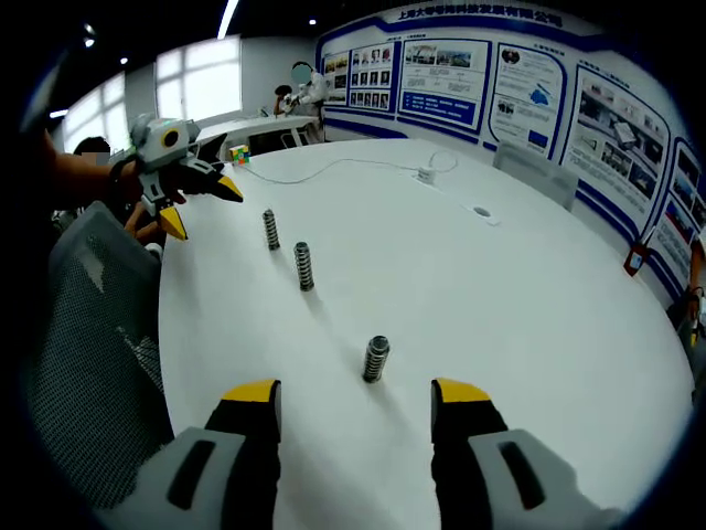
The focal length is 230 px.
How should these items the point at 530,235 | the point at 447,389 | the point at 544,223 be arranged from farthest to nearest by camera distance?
the point at 544,223 > the point at 530,235 > the point at 447,389

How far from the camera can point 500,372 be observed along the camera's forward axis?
0.184 meters

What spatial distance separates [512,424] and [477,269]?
0.695ft

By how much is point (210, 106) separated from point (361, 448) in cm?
475.0

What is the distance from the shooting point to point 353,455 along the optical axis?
13.4 cm

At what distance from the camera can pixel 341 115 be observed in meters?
3.363

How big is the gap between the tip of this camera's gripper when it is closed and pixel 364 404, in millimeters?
60

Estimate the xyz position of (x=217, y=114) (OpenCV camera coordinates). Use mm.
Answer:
(-2494, -2829, 2887)

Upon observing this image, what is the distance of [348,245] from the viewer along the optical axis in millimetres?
320

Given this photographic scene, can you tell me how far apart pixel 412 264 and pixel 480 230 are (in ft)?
0.620

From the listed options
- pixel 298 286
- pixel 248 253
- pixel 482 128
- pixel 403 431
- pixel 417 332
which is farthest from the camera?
pixel 482 128

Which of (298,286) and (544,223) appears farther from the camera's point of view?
(544,223)

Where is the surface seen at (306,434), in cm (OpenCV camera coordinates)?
(-3.9, 12.4, 14.4)

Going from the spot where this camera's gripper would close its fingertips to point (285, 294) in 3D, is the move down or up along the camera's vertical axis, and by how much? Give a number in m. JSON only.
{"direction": "up", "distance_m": 0.038}

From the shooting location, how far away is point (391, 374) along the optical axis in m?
0.187

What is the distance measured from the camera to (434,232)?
0.360m

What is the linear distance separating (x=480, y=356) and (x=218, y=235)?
0.398 meters

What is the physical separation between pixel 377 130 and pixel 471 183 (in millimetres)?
2888

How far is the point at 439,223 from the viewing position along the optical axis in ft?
1.261

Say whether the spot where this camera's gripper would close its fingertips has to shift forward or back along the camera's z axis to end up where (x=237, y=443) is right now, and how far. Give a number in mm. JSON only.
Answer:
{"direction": "back", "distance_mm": 75}

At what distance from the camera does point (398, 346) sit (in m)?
0.209

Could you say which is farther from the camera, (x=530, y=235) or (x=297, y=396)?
(x=530, y=235)

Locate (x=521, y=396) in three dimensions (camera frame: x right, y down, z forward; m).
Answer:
(0.160, 0.122, 0.161)

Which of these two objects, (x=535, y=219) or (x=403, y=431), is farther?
(x=535, y=219)

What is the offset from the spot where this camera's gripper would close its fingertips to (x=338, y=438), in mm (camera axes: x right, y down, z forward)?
(-18, 64, 18)

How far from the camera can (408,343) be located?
8.30 inches

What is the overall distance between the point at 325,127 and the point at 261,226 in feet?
14.755
